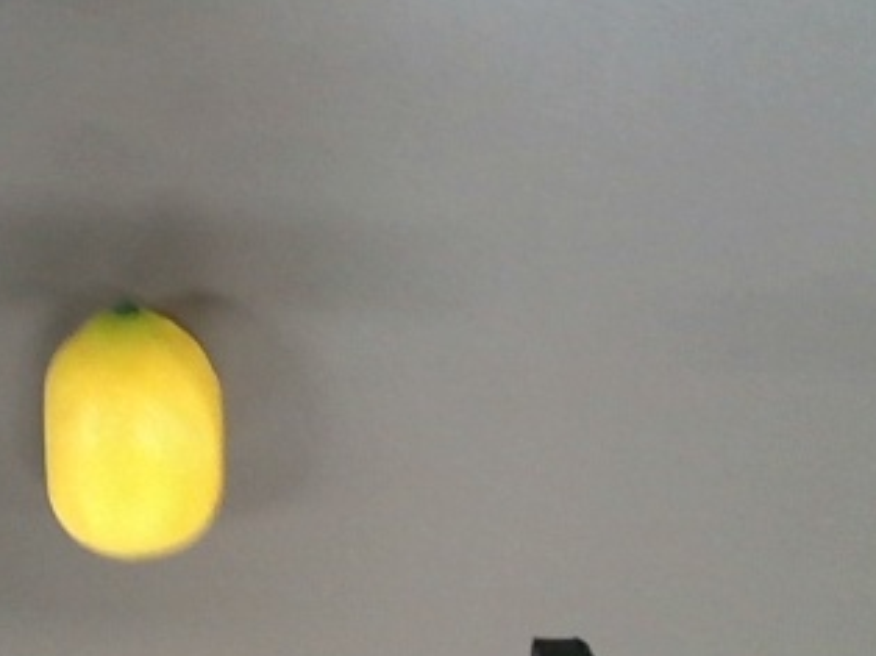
Tell me the actual length of the lemon. [centimetres]
8.6
The lemon — how wide is it in reality (centimetres)?
5.9
